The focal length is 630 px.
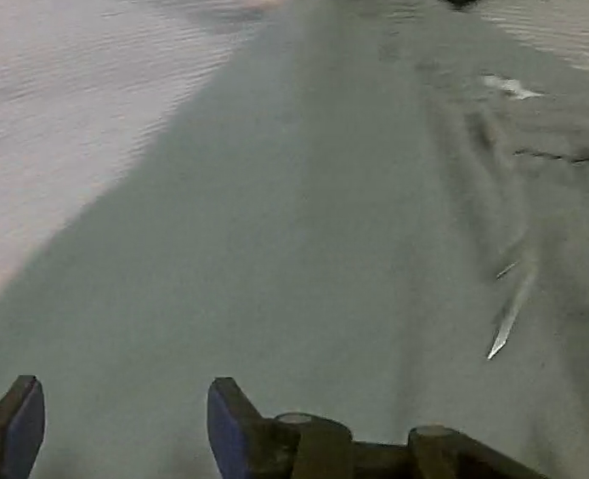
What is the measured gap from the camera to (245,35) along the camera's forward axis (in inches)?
14.56

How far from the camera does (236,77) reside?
34.7cm

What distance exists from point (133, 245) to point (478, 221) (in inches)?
7.12

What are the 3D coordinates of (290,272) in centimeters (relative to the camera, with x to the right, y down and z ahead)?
(-0.2, 1.5, 28.6)

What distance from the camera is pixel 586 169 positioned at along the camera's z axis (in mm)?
407

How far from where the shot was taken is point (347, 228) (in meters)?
0.31

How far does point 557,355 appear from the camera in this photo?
0.991 feet

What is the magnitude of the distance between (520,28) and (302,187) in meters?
0.27

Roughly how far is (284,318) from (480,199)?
5.58 inches

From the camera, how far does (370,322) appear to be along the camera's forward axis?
0.28 meters

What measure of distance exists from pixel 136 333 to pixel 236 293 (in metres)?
0.05

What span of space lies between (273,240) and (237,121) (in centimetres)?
7.3

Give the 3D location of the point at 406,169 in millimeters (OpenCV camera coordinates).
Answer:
(61, -37, 341)

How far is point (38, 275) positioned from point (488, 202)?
9.35 inches

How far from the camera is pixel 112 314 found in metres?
0.25

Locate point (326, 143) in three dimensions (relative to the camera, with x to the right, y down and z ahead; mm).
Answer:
(18, -50, 336)

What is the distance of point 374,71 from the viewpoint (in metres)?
0.38

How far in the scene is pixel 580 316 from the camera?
321 millimetres
